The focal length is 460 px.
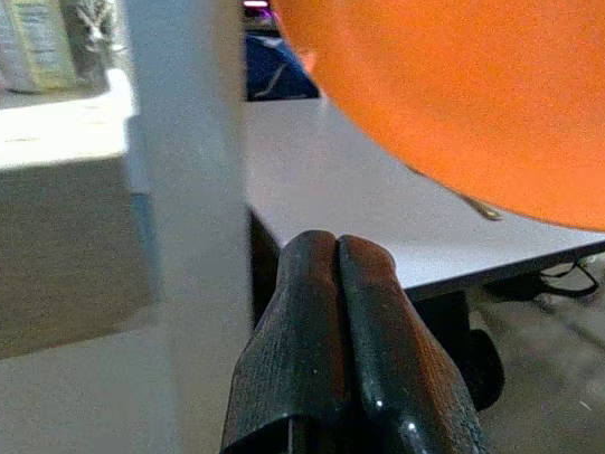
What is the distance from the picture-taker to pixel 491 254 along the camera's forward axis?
1.408ft

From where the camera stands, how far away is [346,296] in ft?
0.252

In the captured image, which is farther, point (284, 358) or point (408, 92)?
point (408, 92)

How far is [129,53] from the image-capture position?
302 millimetres

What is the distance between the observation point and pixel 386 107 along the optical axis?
0.765ft

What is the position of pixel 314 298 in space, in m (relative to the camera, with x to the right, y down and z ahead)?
(0.002, 0.011, 0.072)

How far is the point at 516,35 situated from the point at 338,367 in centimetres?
19.6

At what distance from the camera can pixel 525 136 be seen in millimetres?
205

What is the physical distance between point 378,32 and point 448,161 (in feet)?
0.253

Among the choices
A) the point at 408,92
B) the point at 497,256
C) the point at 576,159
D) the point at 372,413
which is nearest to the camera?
the point at 372,413

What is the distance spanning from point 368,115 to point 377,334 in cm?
18.5

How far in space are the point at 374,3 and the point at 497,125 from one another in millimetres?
87

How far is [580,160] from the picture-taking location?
0.189 metres

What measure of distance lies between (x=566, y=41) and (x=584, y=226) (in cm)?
8.0

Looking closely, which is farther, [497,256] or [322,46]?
[497,256]

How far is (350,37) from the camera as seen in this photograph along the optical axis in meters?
0.237

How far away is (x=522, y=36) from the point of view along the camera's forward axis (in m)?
0.201

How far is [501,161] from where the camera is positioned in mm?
206

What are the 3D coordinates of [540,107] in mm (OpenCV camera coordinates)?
(106, -53, 202)

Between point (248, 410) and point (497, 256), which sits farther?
point (497, 256)

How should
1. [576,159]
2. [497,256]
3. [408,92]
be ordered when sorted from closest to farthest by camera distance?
1. [576,159]
2. [408,92]
3. [497,256]

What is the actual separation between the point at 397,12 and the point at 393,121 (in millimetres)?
53

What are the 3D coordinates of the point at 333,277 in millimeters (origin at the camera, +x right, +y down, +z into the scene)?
(6, 9, 82)
